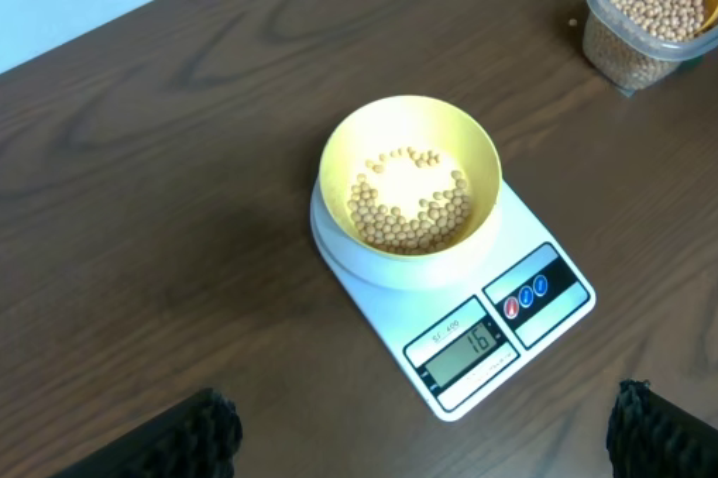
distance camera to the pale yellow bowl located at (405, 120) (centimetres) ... 33.2
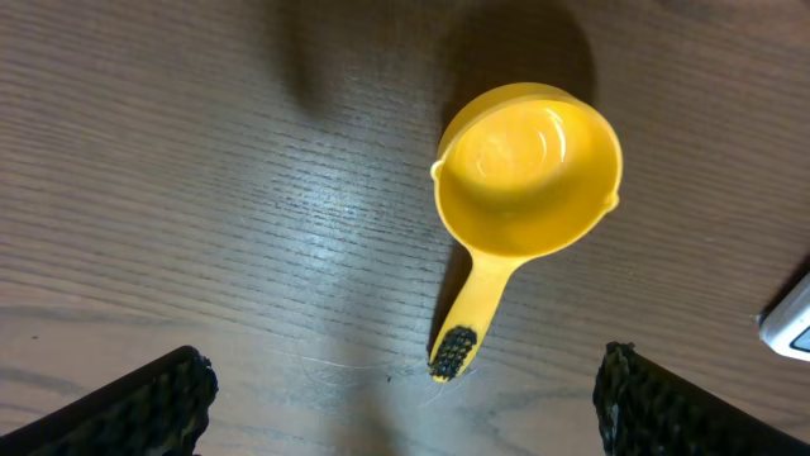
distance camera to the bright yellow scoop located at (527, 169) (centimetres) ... 17.0
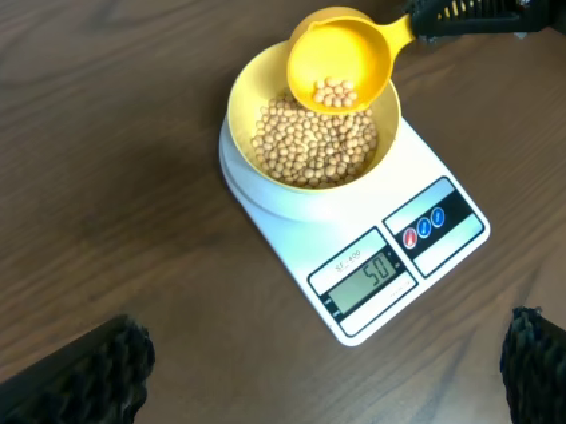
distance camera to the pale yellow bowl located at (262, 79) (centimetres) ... 32.5
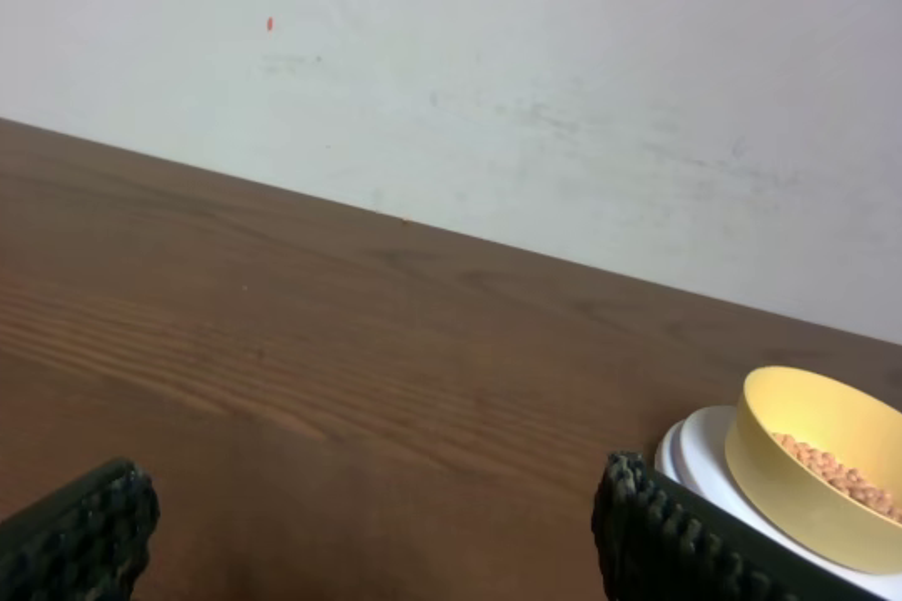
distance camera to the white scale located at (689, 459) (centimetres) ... 31.4
